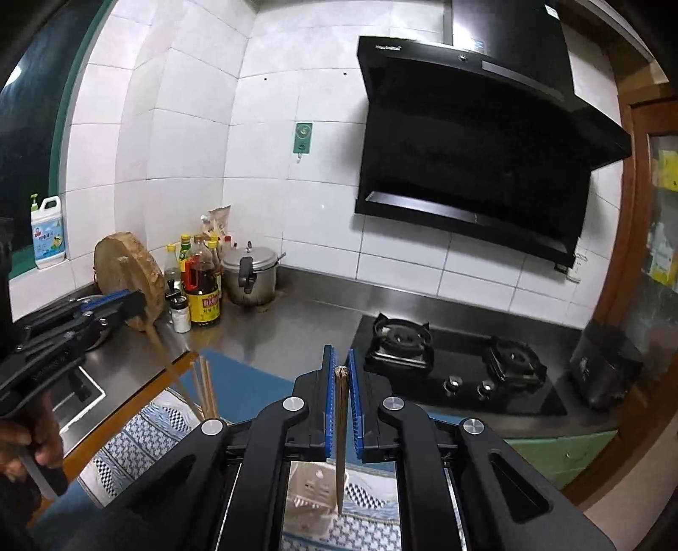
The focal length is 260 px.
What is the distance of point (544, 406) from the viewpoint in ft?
1.82

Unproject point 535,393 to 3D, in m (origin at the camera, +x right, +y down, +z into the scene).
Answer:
(0.638, 0.338, 0.613)

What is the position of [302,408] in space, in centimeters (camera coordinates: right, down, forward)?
(-1.1, 3.9, 7.8)

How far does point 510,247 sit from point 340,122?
2.539 ft

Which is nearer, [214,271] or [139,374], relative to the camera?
[139,374]

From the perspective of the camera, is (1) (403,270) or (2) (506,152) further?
(1) (403,270)

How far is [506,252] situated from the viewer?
33.20 inches

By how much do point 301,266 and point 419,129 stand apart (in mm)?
701

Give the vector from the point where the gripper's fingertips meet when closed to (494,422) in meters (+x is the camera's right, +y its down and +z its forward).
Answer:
(0.405, 0.312, 0.394)

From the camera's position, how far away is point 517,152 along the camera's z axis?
0.64 metres

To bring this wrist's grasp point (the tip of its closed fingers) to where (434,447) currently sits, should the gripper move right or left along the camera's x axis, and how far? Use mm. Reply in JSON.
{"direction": "right", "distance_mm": 26}

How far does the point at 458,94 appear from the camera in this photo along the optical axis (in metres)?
0.53

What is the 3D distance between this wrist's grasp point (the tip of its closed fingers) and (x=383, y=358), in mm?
657

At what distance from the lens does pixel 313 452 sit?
67 millimetres

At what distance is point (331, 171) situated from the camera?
2.993 ft

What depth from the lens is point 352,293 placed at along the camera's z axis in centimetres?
103.3

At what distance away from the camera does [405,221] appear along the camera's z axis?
0.86 m

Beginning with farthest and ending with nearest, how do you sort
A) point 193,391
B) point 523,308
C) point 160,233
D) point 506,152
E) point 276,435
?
point 523,308
point 160,233
point 506,152
point 193,391
point 276,435

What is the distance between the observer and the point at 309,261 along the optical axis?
1.06 m

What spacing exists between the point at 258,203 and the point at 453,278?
33.32 inches

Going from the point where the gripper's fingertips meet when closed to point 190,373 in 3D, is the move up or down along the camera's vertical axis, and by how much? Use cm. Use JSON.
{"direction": "down", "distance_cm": 17.3}

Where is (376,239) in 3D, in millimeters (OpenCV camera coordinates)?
(145, -185, 961)

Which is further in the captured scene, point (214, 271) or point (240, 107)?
point (240, 107)

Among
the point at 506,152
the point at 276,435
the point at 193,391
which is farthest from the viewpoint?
the point at 506,152

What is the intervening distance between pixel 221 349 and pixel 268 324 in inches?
8.17

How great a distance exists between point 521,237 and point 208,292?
3.558ft

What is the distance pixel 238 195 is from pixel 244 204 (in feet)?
0.18
